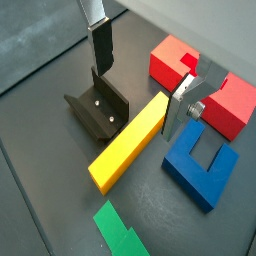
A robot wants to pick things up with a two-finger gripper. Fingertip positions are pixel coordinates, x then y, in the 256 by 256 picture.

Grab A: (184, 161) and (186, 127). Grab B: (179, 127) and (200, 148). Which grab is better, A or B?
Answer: B

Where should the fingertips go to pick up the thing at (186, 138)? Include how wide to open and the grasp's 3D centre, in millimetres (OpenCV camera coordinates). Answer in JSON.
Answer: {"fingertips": [[184, 210], [198, 157]], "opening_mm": 88, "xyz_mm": [125, 76, 290]}

